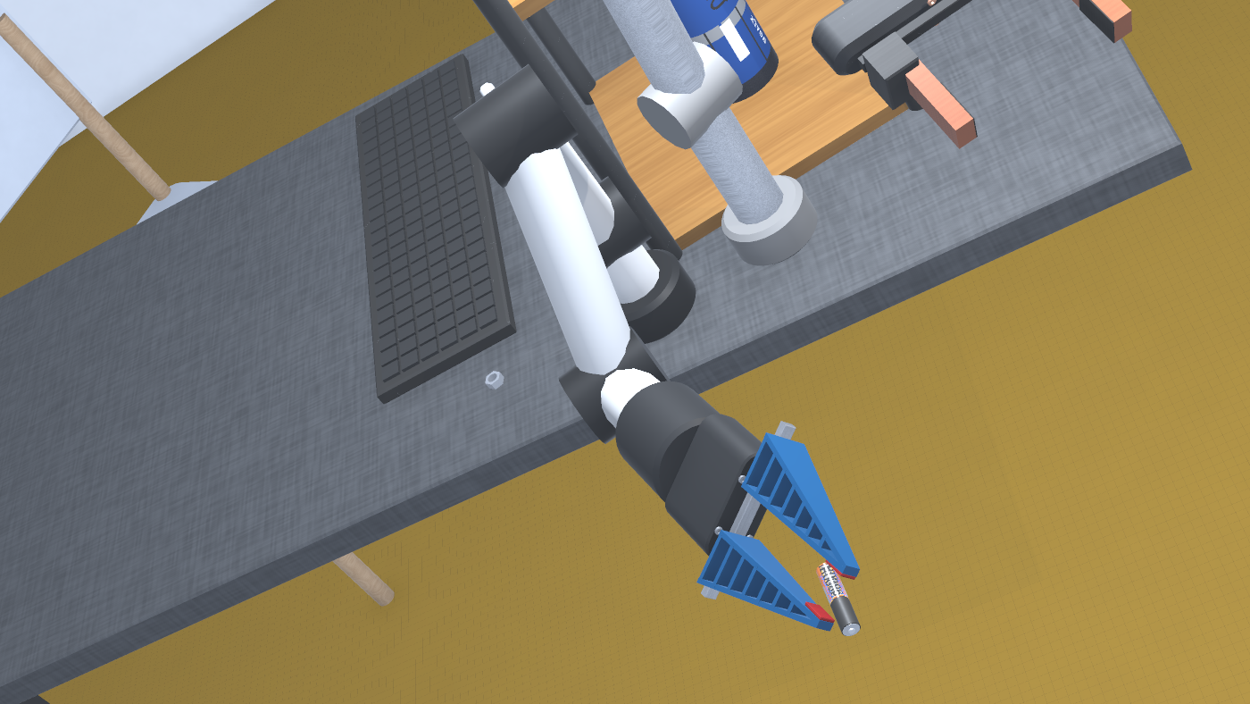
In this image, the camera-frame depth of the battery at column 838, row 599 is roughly 3.0 feet.
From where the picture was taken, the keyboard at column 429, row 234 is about 5.0 feet away.
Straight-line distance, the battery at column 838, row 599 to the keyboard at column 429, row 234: 2.4 feet.
